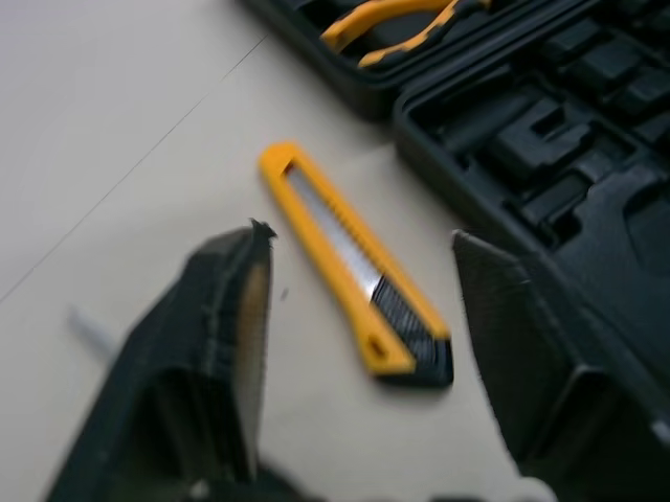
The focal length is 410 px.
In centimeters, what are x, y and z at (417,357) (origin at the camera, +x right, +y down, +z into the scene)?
(3.3, 4.3, 16.6)

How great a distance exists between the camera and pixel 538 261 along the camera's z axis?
73 millimetres

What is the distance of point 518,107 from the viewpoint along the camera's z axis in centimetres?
21.6

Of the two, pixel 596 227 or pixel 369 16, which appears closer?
pixel 596 227

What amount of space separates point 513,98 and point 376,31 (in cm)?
9.8

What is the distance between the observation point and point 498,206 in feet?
0.61

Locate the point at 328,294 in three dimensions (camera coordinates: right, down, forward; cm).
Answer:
(-0.4, 2.0, 19.0)

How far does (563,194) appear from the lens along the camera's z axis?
0.19 m

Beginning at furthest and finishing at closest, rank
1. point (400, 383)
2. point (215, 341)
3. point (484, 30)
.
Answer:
point (484, 30), point (400, 383), point (215, 341)

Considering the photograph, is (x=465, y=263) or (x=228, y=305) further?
(x=465, y=263)

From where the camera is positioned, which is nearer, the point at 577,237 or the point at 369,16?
the point at 577,237

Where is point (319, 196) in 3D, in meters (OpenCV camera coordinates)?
(-0.009, -0.029, 0.218)

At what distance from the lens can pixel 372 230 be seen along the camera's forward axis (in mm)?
203

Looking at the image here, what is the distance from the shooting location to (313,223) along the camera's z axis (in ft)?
0.68

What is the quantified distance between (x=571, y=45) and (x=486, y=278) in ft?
0.71

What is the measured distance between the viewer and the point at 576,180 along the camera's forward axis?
19.3 cm

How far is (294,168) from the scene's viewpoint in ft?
0.76

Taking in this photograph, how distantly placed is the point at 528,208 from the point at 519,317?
137 mm

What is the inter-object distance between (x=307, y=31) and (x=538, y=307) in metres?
0.25

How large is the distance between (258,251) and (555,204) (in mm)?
158

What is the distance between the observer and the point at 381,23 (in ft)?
0.86

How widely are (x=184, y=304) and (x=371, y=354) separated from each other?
0.12m

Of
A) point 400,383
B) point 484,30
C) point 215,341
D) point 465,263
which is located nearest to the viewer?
point 215,341
